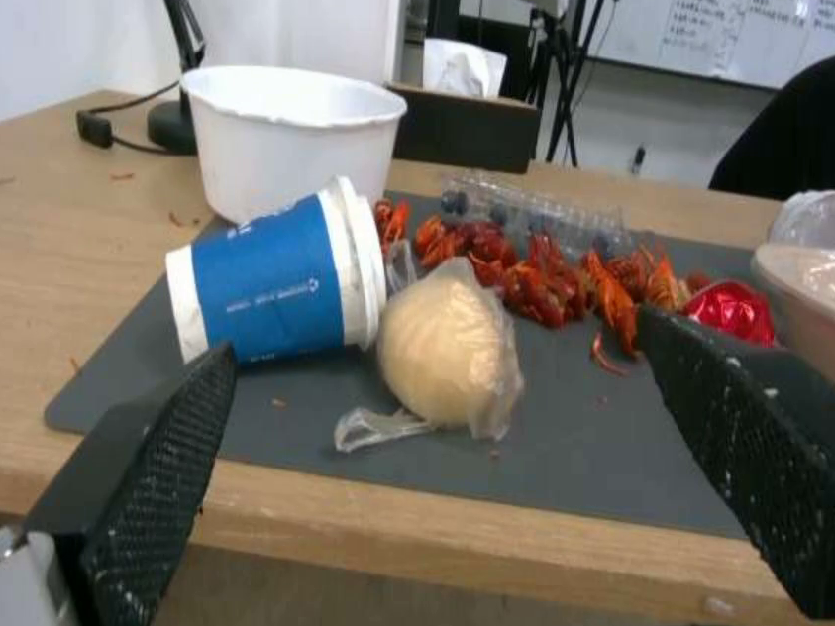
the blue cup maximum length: 0.126 m
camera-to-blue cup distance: 0.286 m
